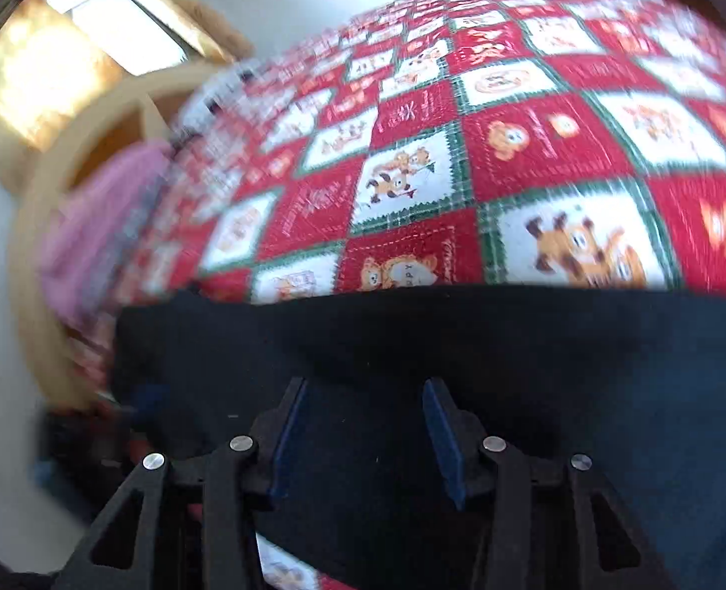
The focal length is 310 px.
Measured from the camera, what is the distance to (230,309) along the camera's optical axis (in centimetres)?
19.5

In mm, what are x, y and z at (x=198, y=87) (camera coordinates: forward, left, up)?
(1135, 840, 1074)

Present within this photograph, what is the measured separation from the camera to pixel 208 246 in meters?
0.28

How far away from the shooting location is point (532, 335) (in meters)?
0.10

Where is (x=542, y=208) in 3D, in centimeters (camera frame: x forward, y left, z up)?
(11.8, -8.1, 4.0)

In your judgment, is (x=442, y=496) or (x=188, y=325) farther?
(x=188, y=325)

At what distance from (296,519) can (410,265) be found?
0.14 m

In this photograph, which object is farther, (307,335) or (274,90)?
(274,90)

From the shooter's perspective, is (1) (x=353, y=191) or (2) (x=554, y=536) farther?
(1) (x=353, y=191)

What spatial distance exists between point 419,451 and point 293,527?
76 mm

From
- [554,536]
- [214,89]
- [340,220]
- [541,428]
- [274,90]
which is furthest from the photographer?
[214,89]

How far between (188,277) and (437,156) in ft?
0.85

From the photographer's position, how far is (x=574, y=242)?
0.336 ft

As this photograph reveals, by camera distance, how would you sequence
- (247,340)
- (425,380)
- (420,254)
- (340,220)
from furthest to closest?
(340,220) → (247,340) → (420,254) → (425,380)

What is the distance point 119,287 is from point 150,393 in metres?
0.41

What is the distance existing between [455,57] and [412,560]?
0.40 meters

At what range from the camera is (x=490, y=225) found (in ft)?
0.43

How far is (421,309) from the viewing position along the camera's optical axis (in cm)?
12.6

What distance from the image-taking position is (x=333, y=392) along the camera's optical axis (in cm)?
13.4

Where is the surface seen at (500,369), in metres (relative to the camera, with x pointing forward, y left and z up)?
(0.100, -0.049, -0.026)

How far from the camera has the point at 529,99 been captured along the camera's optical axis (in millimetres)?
154

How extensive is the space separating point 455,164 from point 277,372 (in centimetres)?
15.5

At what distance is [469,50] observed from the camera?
0.24 meters
